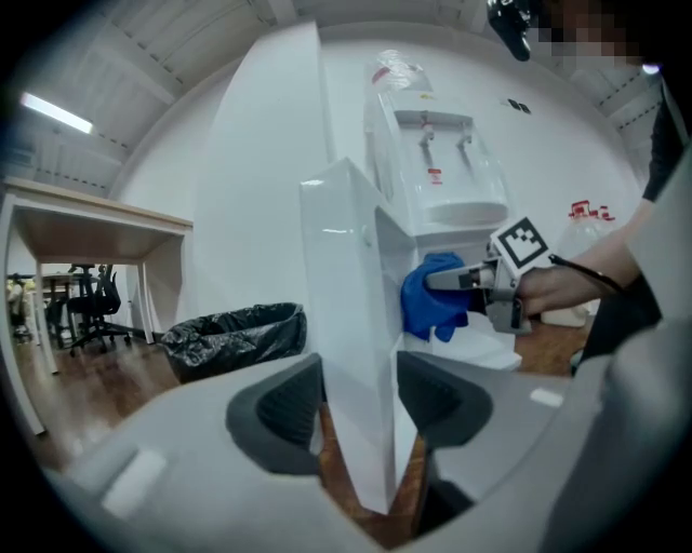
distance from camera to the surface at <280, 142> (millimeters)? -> Depth: 401 millimeters.
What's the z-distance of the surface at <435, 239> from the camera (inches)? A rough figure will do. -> Its depth is about 13 inches.
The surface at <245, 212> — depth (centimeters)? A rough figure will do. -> Approximately 41 centimeters.
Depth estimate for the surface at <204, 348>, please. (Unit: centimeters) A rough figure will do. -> Its depth is about 14 centimeters.
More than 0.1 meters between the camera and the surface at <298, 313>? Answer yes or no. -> Yes.
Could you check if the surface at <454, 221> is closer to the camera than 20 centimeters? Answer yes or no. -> No.
